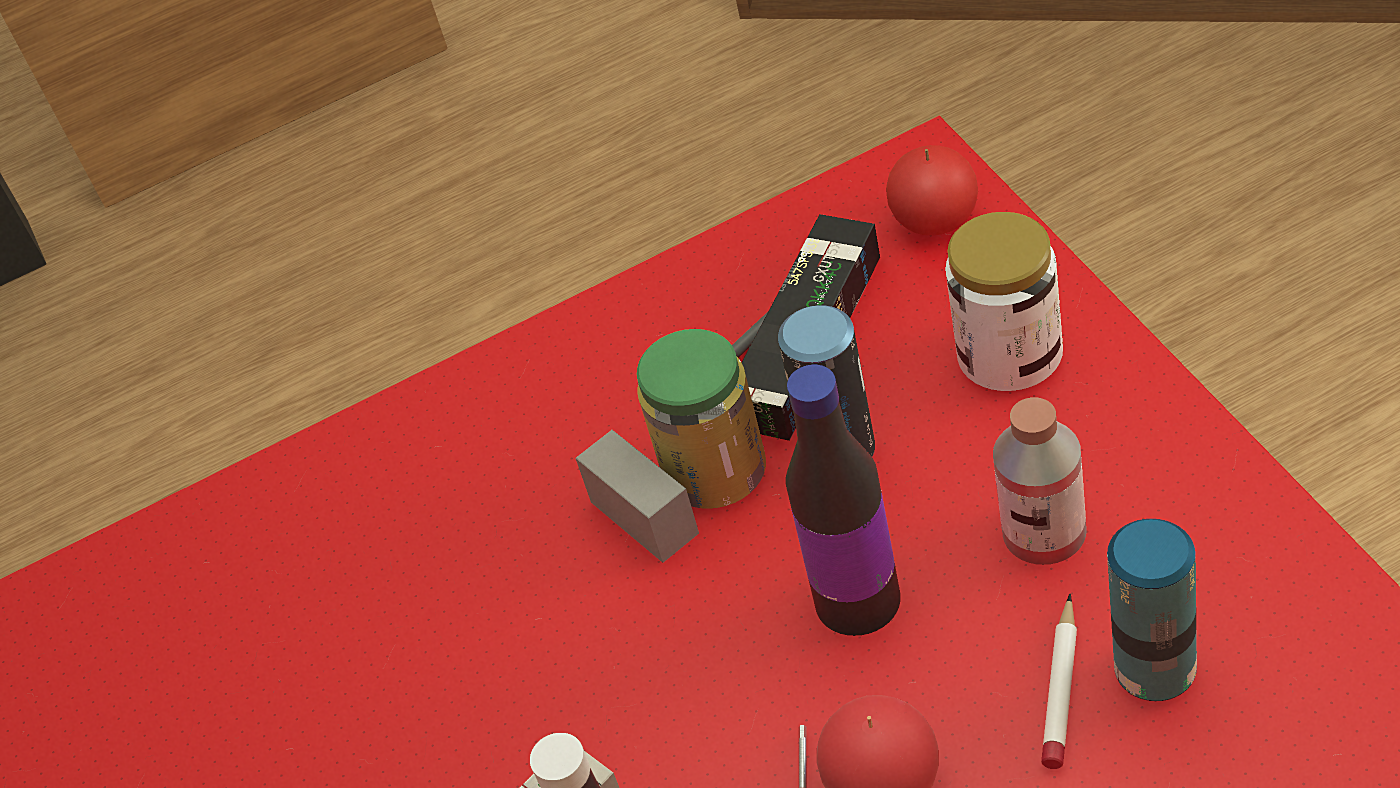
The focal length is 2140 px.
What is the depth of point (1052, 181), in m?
2.576
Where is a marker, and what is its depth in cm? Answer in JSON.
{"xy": [1059, 689], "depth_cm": 139.6}
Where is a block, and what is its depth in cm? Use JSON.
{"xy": [637, 495], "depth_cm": 151.5}
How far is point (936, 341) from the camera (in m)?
1.632
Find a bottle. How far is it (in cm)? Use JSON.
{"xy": [1039, 485], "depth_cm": 141.4}
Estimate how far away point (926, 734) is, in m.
1.343
